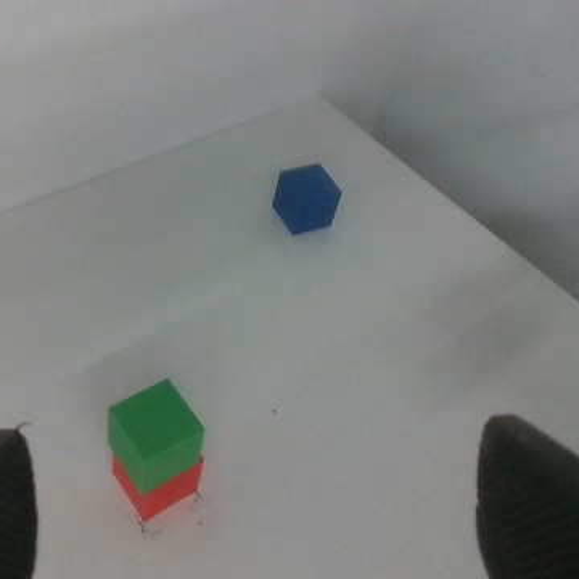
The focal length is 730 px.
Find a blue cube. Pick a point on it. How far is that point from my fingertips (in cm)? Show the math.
Where the fingertips would meet: pixel (262, 468), depth ≈ 11.9 cm
Blue cube: pixel (307, 193), depth ≈ 75.7 cm
Ahead = object depth - fingertip depth = 75.7 - 11.9 = 63.8 cm
Right of the fingertips ≈ 6.8 cm
Down from the fingertips ≈ -13.2 cm
Distance = √(ahead² + right² + down²) = √(63.8² + 6.8² + (-13.2)²) = 65.5 cm
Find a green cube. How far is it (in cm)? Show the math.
Position in the image: (155, 428)
Edge pixels: (132, 395), (177, 473)
Span in pixels = √((177 - 132)² + (473 - 395)²) = 90 px
Physical span ≈ 6.7 cm
Depth = focal length × physical span / span in pixels = 730 × 6.7 / 90 = 54.3 cm
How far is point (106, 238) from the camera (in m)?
0.76
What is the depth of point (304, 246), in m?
0.78
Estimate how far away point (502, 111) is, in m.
0.94
